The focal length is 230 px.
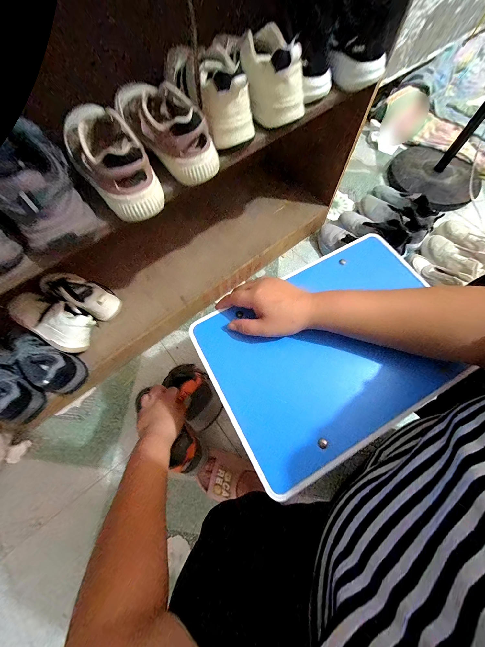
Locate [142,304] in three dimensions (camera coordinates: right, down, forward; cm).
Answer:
(-30.8, -5.9, 70.6)

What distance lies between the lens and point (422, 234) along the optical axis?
76.2 cm

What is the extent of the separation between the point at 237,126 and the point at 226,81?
0.061 metres

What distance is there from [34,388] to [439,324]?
83.9cm

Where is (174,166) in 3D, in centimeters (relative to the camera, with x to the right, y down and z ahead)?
(-11.0, -25.4, 37.2)

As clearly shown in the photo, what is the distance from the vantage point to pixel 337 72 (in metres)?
0.461

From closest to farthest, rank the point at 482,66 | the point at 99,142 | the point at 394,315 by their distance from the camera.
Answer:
the point at 394,315, the point at 99,142, the point at 482,66

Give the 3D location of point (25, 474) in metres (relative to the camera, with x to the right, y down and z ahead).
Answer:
(-0.605, 0.421, 0.637)

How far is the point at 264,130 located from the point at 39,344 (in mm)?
719

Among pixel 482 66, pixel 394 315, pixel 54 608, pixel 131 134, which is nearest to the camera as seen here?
pixel 394 315

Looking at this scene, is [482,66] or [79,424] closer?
[79,424]

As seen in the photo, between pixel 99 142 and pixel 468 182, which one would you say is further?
pixel 468 182

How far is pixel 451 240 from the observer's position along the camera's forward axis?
0.799 meters

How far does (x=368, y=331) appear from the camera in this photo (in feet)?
0.900

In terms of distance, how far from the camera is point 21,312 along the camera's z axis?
594 mm

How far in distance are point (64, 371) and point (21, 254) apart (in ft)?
1.152

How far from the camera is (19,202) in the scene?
0.914 feet

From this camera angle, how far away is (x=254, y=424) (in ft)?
0.912

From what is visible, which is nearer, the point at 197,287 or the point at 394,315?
the point at 394,315

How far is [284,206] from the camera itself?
84.1cm

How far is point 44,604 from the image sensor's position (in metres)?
0.560

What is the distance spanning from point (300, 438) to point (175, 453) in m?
0.415

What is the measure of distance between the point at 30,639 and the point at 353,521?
0.865 meters
